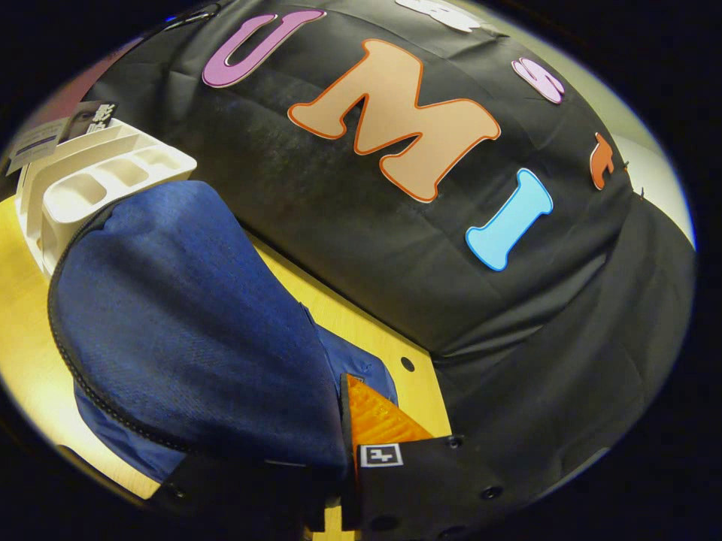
estimated depth of the spot at (369, 275):
54.8 cm
estimated depth of the spot at (157, 178):
18.3 cm
estimated depth of the spot at (423, 343):
66.6 cm
estimated depth of the spot at (225, 144):
38.5 cm
estimated depth of the spot at (475, 304):
60.1 cm
estimated depth of the spot at (254, 123):
36.4 cm
the spot at (542, 258) z distance from camera:
54.2 cm
distance from the spot at (423, 343) to the spot at (475, 304):
20.0 cm
